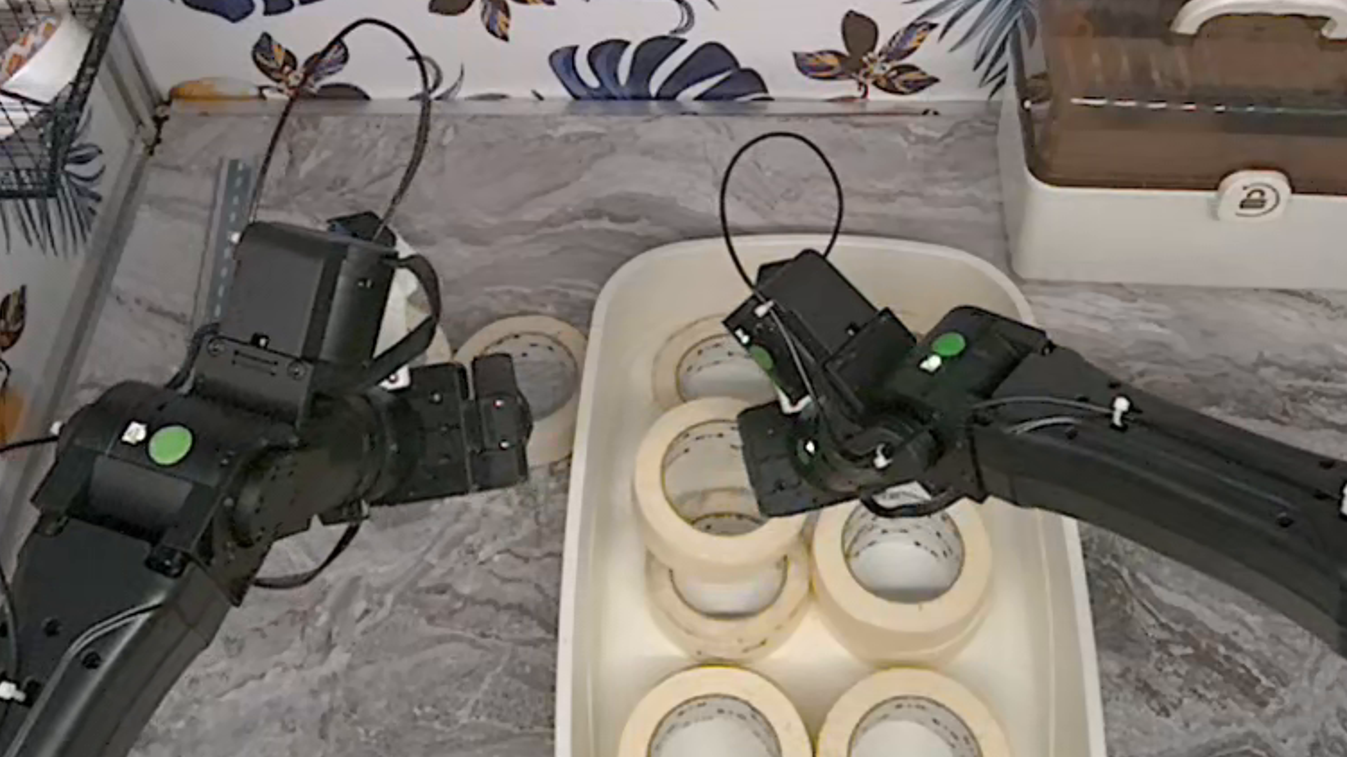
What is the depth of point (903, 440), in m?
0.609
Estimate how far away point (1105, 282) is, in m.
1.109
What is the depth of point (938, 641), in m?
0.876
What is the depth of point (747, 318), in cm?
68.8
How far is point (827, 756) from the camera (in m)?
0.799
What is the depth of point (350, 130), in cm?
121.6
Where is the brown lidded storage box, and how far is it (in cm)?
(1249, 119), 93.7 cm
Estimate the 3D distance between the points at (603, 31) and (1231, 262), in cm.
57.0
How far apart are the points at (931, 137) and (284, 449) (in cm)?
81.2
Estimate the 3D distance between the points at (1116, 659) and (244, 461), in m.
0.646
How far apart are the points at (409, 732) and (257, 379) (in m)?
0.425
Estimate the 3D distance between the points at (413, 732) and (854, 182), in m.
0.581
